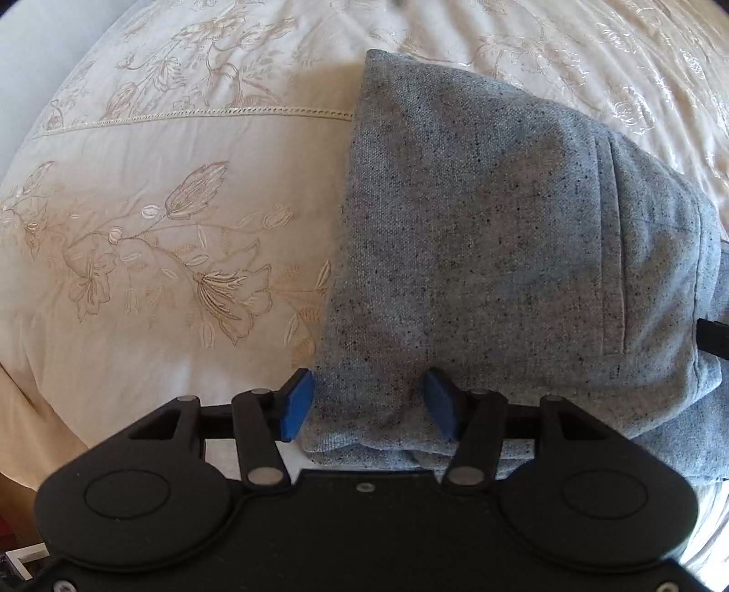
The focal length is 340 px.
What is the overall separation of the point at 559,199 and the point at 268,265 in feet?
0.51

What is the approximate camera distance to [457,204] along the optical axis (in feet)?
0.47

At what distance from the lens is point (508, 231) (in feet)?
0.45

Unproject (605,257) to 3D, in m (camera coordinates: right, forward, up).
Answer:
(0.118, 0.136, 0.019)

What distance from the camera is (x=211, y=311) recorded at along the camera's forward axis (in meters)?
0.18

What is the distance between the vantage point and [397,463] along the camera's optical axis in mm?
137

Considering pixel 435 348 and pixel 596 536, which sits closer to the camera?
pixel 596 536

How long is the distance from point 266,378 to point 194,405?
82 millimetres

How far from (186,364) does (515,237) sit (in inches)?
7.30

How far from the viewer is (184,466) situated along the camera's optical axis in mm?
57

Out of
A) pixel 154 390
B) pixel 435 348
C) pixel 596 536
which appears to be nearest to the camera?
pixel 596 536

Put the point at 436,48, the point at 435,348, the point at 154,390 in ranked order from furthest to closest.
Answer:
the point at 436,48 → the point at 154,390 → the point at 435,348

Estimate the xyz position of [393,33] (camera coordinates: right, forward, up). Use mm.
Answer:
(22, 213, 212)

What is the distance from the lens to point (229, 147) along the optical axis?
0.20 metres

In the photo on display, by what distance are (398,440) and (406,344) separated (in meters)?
0.04

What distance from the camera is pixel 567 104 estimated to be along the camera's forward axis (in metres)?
0.18

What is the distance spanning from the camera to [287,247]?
0.597ft

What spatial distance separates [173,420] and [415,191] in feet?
0.42

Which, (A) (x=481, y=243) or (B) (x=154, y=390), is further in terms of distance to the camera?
(B) (x=154, y=390)

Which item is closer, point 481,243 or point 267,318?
point 481,243

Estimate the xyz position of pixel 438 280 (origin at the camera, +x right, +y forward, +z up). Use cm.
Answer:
(3.0, 13.9, 0.6)

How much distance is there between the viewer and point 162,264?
0.624ft

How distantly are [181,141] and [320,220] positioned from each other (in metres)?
0.14
